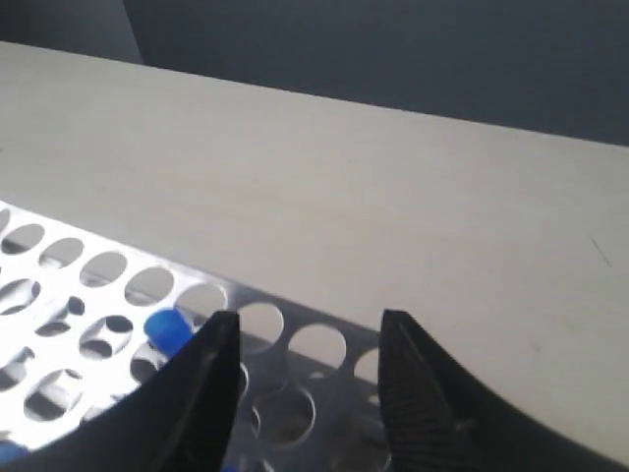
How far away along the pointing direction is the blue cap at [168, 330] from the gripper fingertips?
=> Roughly 0.8 in ahead of the tips.
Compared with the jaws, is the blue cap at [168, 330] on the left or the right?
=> The blue cap at [168, 330]? left.
